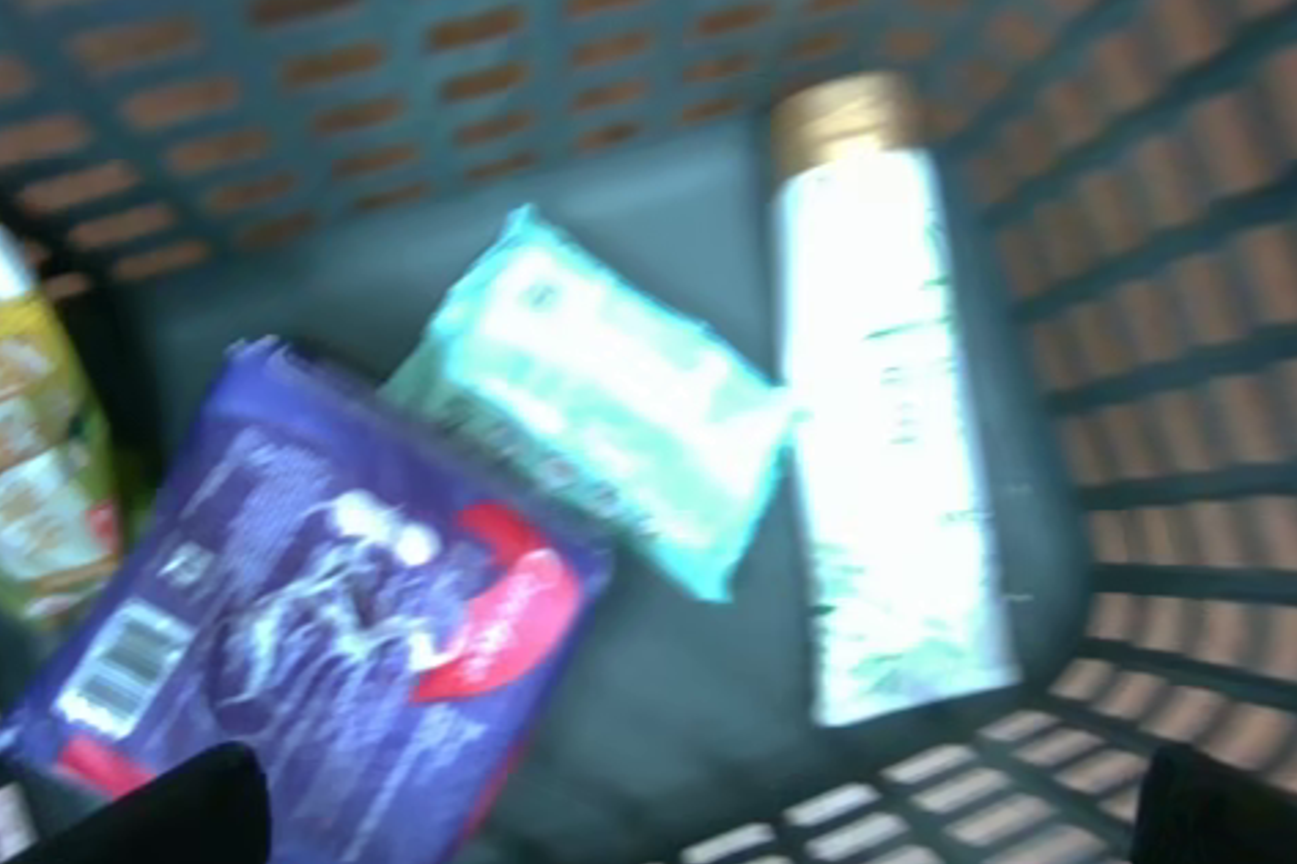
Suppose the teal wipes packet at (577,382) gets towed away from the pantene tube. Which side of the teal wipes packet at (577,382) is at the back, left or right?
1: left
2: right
2
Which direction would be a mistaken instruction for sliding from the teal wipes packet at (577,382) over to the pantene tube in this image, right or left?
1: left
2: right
1
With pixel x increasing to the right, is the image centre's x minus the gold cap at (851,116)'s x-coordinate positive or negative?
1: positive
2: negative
2
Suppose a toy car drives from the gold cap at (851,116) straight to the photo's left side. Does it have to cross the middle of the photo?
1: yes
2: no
1
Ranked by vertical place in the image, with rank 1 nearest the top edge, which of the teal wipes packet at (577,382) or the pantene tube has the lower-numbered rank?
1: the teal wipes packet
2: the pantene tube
1
